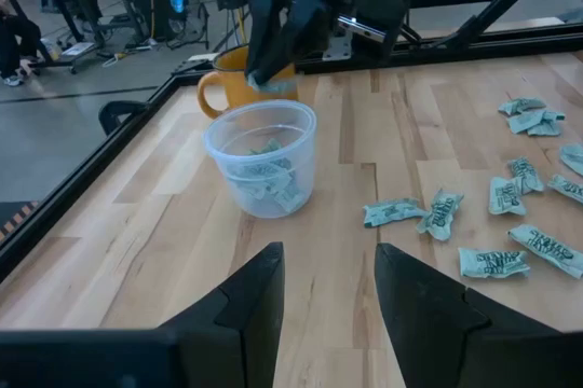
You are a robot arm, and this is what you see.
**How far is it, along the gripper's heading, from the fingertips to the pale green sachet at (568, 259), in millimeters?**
134 millimeters

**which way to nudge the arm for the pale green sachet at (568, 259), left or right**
right

